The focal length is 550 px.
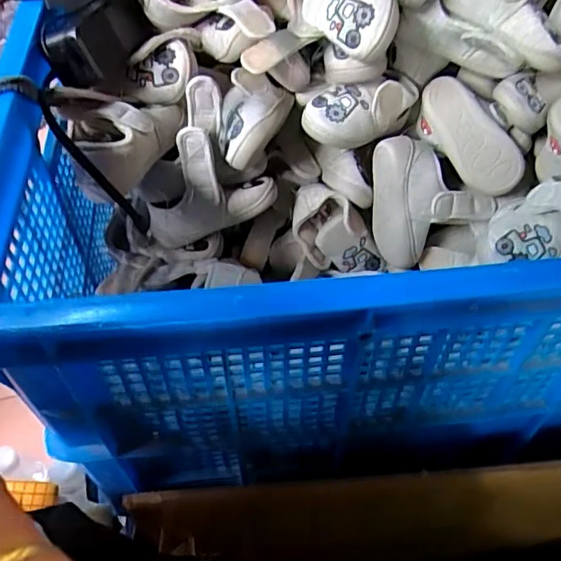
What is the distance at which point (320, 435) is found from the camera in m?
0.49

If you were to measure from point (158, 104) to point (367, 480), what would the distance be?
0.43 m

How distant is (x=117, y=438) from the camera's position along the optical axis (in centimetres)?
45.9

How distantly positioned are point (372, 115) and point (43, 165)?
33.5 centimetres

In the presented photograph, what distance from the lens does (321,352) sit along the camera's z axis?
39.7cm

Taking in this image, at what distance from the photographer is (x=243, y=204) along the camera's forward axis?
0.61m

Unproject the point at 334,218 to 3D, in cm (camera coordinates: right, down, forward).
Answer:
(6.5, -7.4, 64.8)

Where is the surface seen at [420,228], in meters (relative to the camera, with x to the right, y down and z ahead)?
(0.163, -0.060, 0.626)

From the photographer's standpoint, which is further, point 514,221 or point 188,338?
point 514,221

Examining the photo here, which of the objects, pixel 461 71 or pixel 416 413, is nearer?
pixel 416 413

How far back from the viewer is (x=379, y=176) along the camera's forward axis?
62.1 cm

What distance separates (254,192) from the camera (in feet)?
2.03

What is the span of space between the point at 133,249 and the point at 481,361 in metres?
0.41

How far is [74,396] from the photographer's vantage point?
39.4 centimetres

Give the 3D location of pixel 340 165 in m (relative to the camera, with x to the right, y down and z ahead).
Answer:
(0.073, -0.140, 0.659)

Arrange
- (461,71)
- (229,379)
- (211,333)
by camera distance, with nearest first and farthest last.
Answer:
(211,333) < (229,379) < (461,71)

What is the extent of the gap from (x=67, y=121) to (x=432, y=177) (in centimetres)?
38.9

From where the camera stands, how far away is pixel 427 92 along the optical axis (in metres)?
0.63

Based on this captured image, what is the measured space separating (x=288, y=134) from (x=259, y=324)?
1.221 ft

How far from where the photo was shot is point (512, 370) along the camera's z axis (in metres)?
0.45

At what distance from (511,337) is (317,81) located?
1.230ft

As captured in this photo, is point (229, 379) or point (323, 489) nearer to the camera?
point (229, 379)

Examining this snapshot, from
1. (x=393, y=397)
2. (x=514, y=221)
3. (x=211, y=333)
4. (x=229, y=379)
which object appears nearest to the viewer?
(x=211, y=333)
